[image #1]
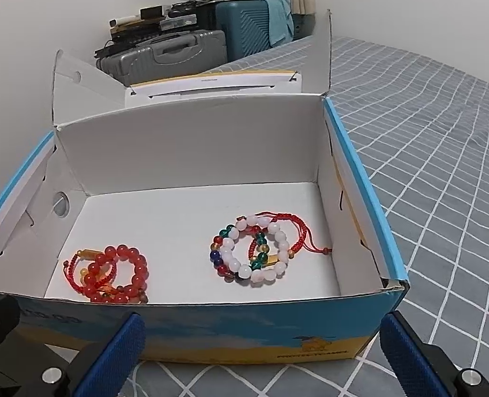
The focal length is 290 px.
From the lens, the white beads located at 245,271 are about 0.256 m away.
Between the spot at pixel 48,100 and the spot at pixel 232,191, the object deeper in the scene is the spot at pixel 48,100.
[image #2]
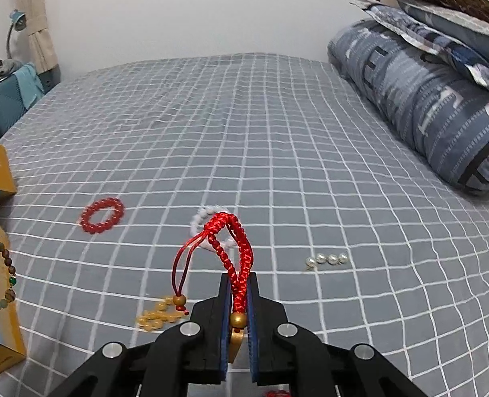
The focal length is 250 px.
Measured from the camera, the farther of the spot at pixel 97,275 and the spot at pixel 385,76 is the spot at pixel 385,76.
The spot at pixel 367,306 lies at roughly 0.236 m from the camera.
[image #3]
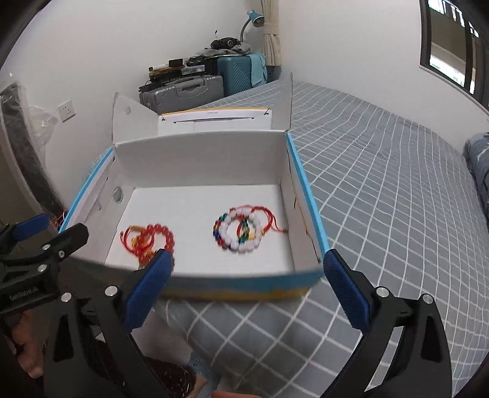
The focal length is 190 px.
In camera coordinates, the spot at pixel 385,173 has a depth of 0.462 m.
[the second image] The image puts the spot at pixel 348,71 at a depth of 0.832 m.
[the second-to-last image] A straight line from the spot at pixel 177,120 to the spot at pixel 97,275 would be 0.463 m long.
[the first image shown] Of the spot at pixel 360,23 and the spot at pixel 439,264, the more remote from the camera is the spot at pixel 360,23.
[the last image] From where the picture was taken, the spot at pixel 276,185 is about 0.377 m away.
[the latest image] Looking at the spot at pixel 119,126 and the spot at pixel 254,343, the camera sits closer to the spot at pixel 254,343.
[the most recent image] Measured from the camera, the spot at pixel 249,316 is 0.206 m away.
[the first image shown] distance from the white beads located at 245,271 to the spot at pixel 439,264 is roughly 0.206 m
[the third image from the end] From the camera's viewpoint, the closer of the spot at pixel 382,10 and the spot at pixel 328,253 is the spot at pixel 328,253.
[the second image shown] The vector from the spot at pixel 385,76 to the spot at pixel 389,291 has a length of 0.620 m.
